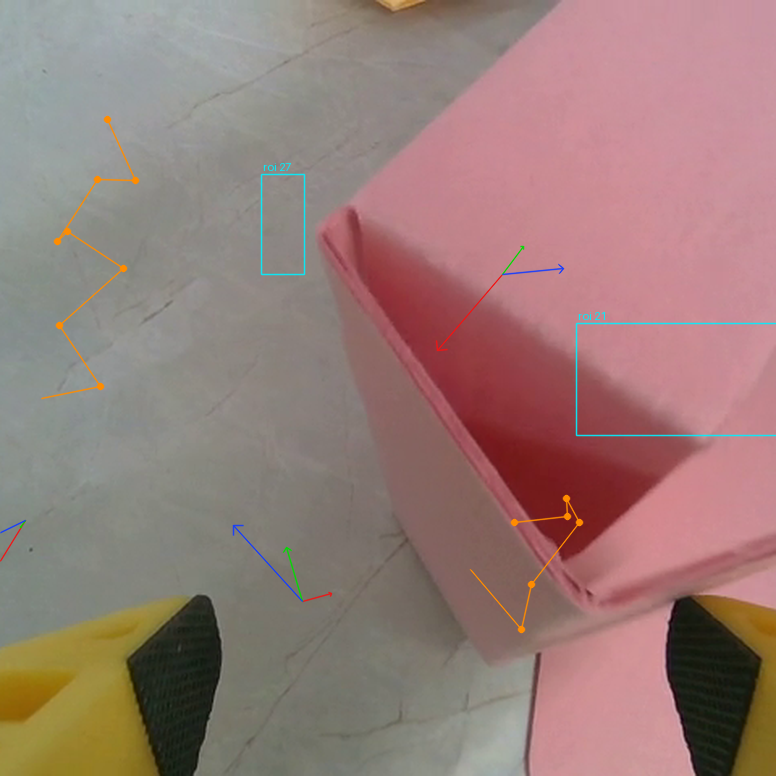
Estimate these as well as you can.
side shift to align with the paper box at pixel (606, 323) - Right: 14 millimetres.
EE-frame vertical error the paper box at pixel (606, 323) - Up: 53 millimetres.
